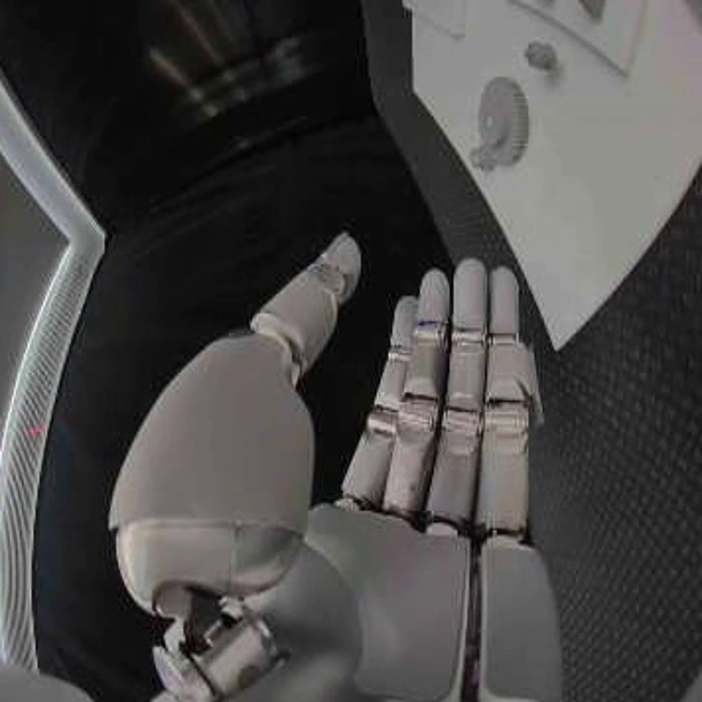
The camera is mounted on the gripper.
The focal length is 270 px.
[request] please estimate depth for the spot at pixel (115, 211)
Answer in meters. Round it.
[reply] 1.02 meters
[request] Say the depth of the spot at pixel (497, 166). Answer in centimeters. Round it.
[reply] 21 centimeters
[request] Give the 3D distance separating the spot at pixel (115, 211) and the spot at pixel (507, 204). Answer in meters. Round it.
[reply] 1.68 meters
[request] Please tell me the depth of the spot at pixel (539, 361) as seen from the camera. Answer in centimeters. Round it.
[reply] 22 centimeters
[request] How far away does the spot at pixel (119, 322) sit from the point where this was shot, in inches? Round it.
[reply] 36 inches
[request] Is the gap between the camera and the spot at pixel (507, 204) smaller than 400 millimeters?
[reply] yep
